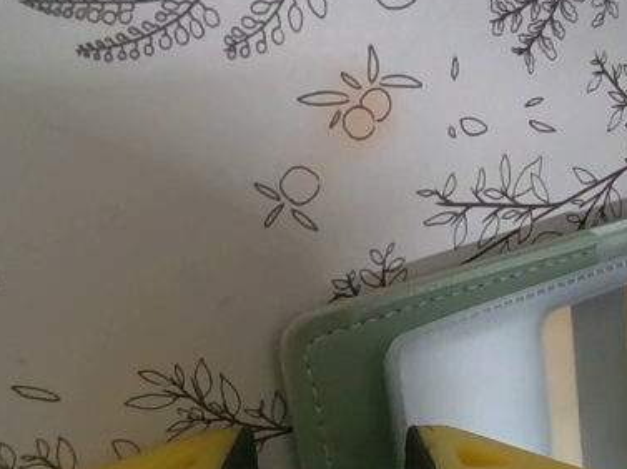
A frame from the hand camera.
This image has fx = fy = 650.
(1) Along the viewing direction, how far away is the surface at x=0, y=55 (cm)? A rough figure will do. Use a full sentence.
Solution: The distance from the camera to the surface at x=0, y=55 comes out to 8 centimetres.
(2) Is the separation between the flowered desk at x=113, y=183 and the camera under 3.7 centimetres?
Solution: Nope.
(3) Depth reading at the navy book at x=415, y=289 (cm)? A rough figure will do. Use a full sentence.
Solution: I'd need a view that shows the navy book, and this one doesn't.
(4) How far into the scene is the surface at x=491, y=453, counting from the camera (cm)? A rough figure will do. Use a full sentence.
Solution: The distance from the camera to the surface at x=491, y=453 is 8 centimetres.
